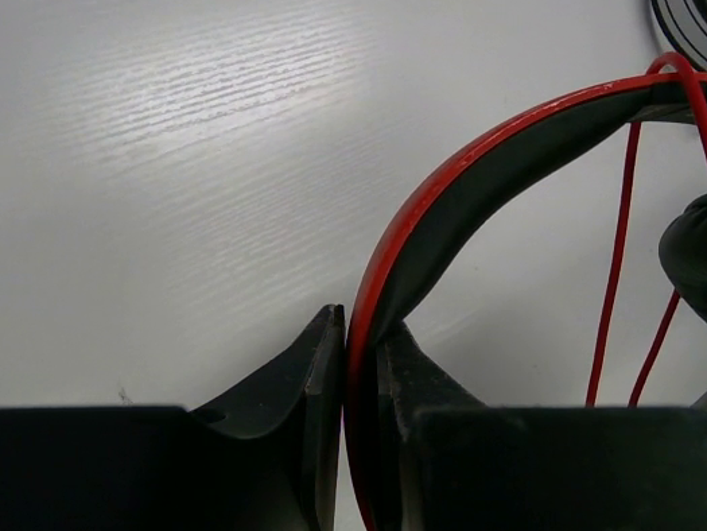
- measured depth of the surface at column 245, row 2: 0.244 meters.
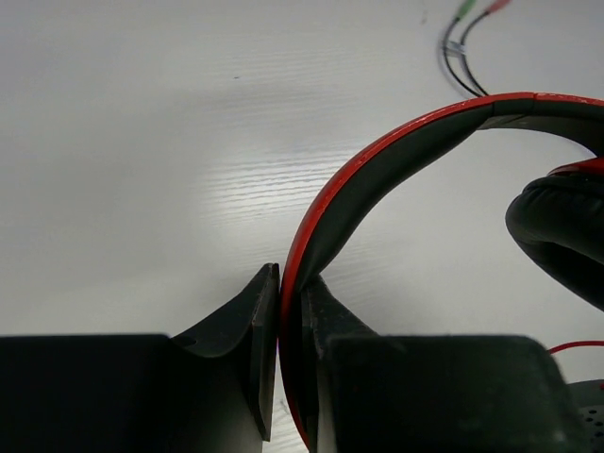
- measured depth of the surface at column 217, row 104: 0.297 meters.
